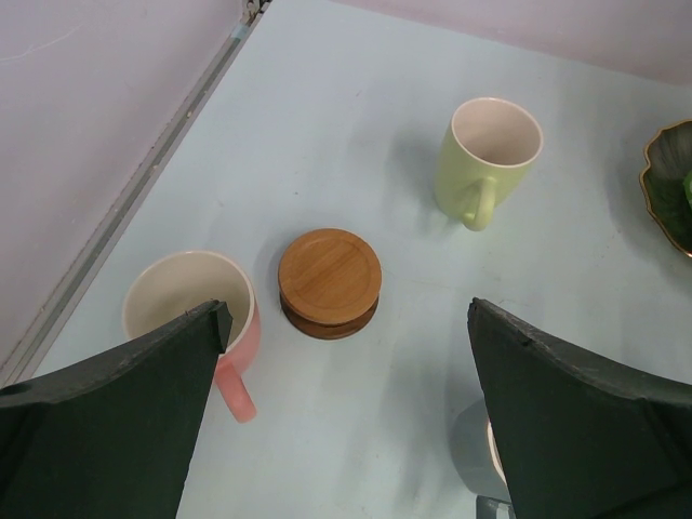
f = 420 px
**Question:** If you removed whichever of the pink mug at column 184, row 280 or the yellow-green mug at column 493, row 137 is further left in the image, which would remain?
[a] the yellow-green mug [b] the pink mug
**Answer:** a

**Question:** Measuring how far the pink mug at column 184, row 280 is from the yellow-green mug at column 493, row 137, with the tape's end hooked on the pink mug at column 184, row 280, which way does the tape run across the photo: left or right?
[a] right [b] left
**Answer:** a

